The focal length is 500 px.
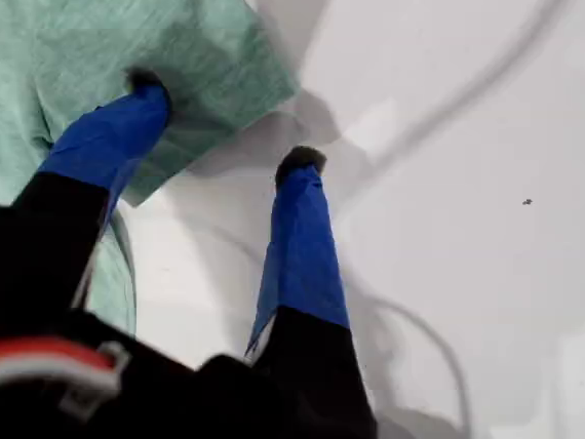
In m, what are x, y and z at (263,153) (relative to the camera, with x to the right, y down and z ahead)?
(-0.013, -0.029, 0.218)

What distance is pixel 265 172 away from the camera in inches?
8.72

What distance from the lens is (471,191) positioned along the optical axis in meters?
0.20

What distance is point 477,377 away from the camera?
22.6 centimetres

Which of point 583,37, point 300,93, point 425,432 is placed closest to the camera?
point 583,37

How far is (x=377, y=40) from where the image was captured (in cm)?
18.5

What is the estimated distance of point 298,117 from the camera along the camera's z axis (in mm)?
206

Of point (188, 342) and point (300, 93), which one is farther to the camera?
point (188, 342)

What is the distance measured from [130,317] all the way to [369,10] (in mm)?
201

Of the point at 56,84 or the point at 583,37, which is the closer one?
the point at 583,37

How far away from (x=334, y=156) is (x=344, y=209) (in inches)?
0.94

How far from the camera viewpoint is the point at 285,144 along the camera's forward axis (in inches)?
8.36

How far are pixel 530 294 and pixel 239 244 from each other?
12.6 centimetres

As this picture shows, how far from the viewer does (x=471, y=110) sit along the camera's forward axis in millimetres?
184

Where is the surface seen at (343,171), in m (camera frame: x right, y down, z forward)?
(0.021, -0.020, 0.209)

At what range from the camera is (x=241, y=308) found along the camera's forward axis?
25.6 cm

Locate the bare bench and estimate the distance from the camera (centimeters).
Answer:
(449,168), 19.4 centimeters

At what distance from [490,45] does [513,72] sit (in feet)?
0.04

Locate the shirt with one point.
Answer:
(80,35)
